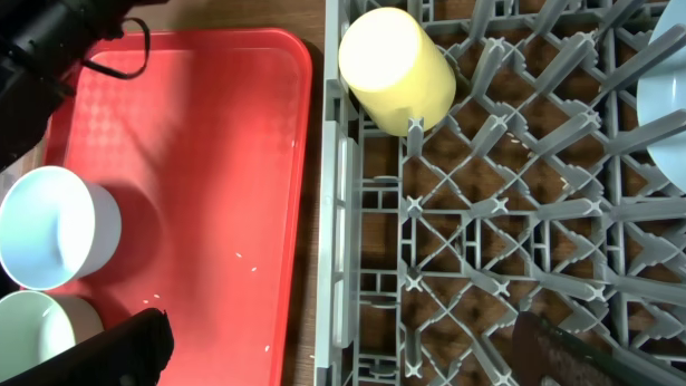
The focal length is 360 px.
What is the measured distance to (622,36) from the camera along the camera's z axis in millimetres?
293

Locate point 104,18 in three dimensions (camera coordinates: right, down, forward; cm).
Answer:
(-19.3, -14.1, 28.8)

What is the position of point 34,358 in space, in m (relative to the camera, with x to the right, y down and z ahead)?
(-0.317, 0.170, 0.362)

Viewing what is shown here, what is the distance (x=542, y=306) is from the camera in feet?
0.95

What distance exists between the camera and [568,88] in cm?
30.5

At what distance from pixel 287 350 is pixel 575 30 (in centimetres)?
37.5

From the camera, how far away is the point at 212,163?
368 millimetres

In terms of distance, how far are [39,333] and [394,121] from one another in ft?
1.36

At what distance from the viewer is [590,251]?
269 mm

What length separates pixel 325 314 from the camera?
23.1cm

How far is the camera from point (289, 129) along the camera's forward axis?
1.164 ft

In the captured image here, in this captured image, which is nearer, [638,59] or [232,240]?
[638,59]

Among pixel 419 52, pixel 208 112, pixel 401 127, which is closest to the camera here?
pixel 419 52

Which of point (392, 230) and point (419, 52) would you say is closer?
point (419, 52)

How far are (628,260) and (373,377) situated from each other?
8.73 inches

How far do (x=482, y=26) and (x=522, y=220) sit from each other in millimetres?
163

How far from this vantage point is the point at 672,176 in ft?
0.81

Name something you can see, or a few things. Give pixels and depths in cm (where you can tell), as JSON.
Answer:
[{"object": "yellow cup", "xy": [396, 65], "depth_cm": 23.4}, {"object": "light blue plate", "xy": [670, 102]}]
